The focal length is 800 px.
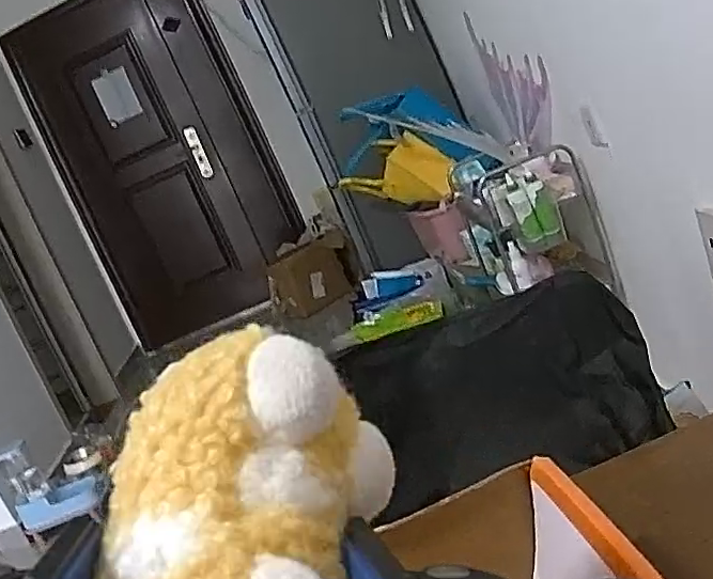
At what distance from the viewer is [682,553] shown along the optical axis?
0.307m

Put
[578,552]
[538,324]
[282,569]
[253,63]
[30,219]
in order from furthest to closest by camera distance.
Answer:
[253,63]
[30,219]
[538,324]
[578,552]
[282,569]

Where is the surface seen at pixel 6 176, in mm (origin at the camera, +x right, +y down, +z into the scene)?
(-1714, -585, 3664)

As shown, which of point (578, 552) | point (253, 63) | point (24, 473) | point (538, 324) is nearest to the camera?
point (578, 552)

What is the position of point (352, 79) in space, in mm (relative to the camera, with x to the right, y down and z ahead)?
(-1, -744, 2769)

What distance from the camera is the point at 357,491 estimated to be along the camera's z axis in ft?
0.435

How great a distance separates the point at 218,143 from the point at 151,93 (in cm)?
49.5

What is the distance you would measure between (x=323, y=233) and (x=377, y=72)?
1.582 m

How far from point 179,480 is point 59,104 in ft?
15.550

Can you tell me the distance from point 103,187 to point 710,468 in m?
4.532

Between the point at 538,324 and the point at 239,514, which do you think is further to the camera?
the point at 538,324

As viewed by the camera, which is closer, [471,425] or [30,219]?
[471,425]

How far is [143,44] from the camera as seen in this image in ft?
14.341

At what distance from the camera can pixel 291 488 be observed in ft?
0.404

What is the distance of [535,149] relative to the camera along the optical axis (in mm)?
2116

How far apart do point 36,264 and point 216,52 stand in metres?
1.644

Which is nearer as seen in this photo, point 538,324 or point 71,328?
point 538,324

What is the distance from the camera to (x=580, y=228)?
186.9 centimetres

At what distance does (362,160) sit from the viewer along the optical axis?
271.7cm

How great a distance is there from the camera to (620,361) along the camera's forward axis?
0.986 metres

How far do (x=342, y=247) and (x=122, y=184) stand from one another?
55.03 inches

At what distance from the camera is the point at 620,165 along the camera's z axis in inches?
61.64

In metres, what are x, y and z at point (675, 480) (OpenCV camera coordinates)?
(0.158, 0.088, 0.359)
